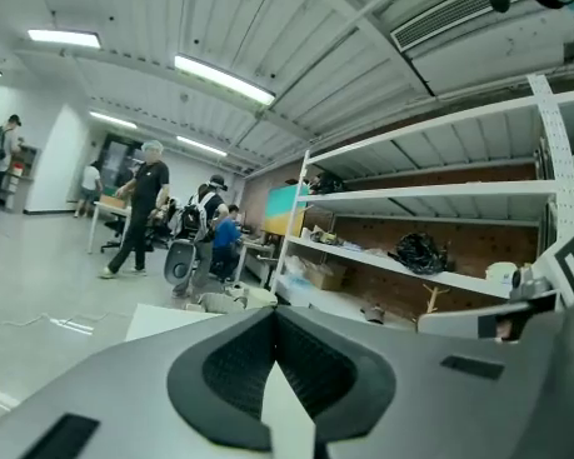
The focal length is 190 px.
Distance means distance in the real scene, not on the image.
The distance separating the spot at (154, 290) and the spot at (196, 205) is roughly 1.17 m.
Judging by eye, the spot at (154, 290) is 1.88 m from the camera.
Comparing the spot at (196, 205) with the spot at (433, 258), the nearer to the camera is the spot at (433, 258).
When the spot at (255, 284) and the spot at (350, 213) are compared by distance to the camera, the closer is the spot at (350, 213).
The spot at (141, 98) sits 2.66 m from the camera.
